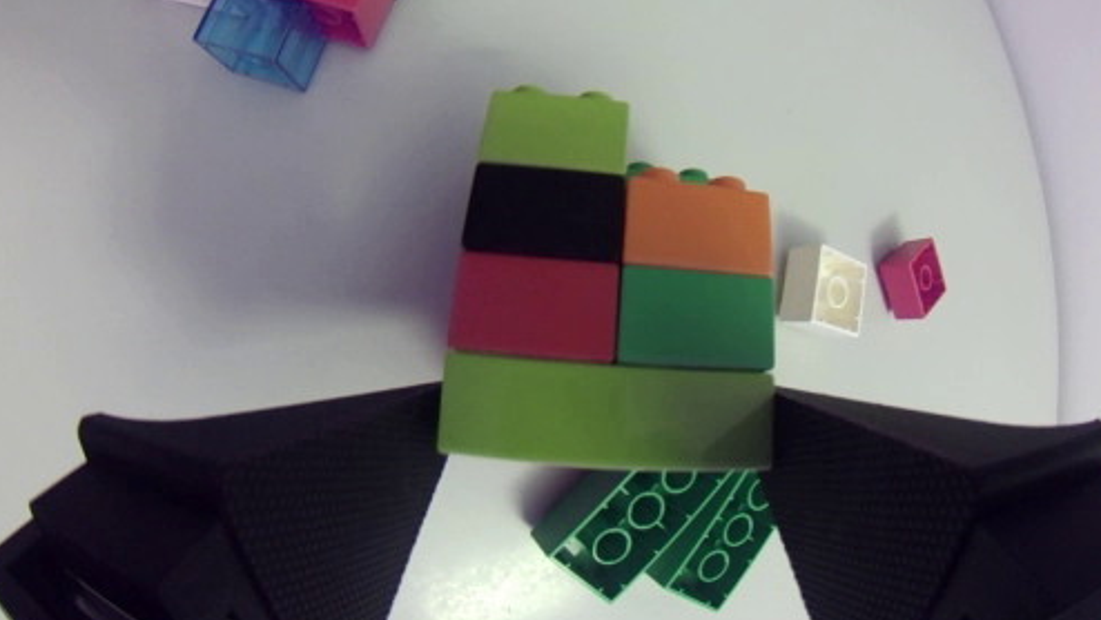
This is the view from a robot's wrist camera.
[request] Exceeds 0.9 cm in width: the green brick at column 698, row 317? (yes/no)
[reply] yes
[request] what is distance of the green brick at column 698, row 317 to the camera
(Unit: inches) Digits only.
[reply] 3.9
